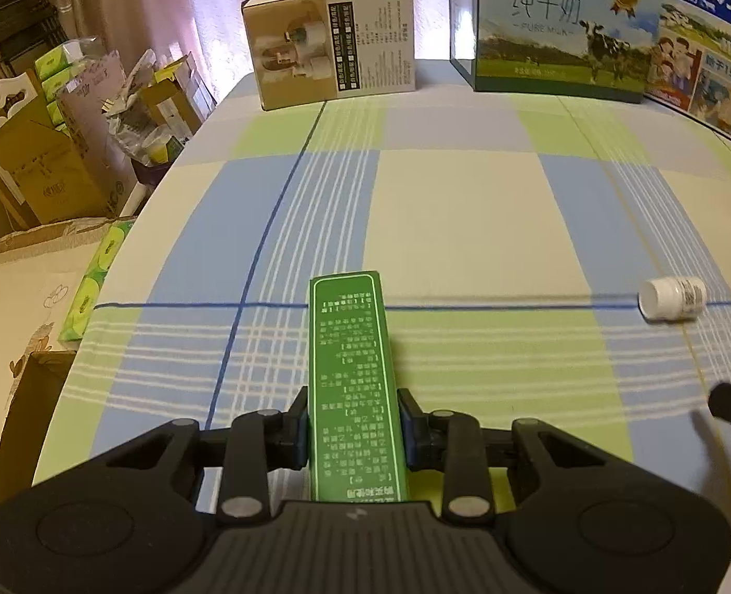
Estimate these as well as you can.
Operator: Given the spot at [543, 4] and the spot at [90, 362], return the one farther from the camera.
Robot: The spot at [543, 4]
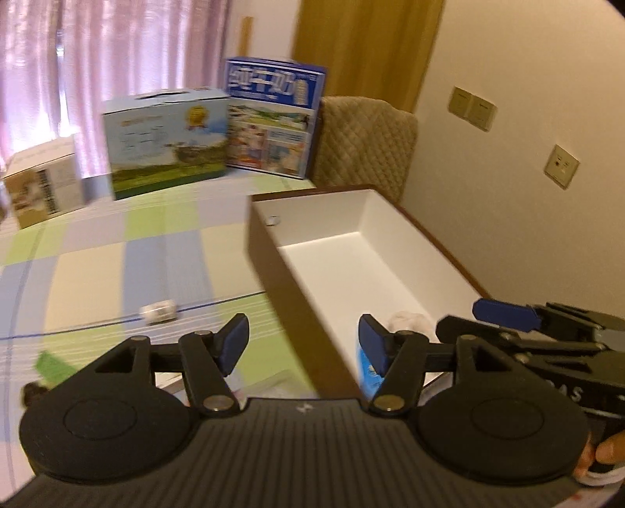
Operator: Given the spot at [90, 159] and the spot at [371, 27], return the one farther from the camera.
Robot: The spot at [90, 159]
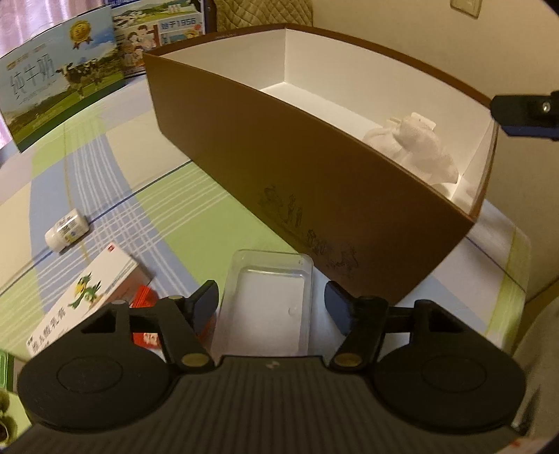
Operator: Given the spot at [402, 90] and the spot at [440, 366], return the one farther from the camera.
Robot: The spot at [402, 90]
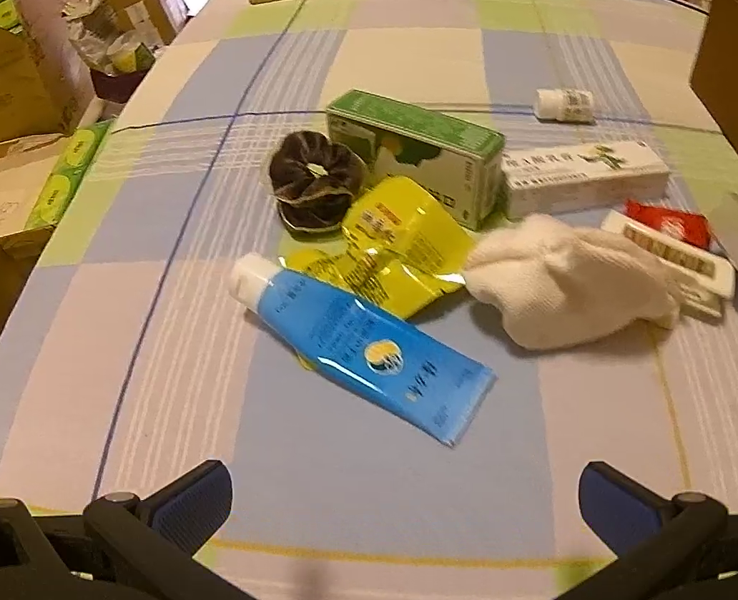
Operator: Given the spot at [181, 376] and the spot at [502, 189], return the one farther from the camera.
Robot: The spot at [502, 189]
